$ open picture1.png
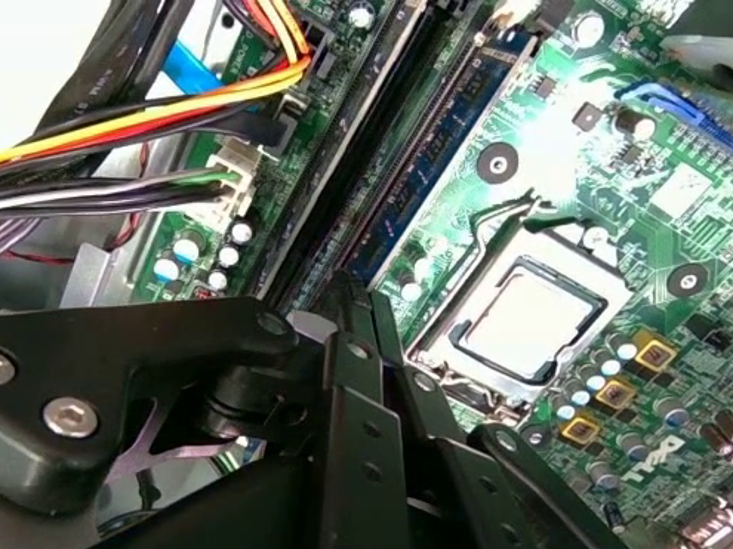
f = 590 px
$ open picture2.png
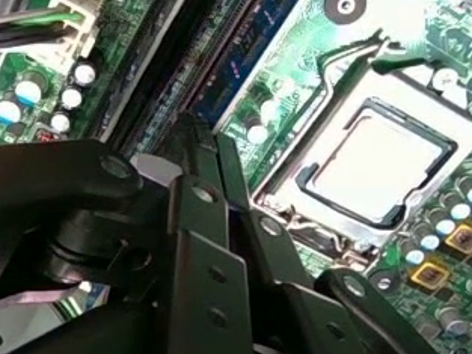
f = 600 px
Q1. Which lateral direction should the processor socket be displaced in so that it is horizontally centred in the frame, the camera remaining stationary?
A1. left

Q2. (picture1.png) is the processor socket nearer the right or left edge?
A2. right

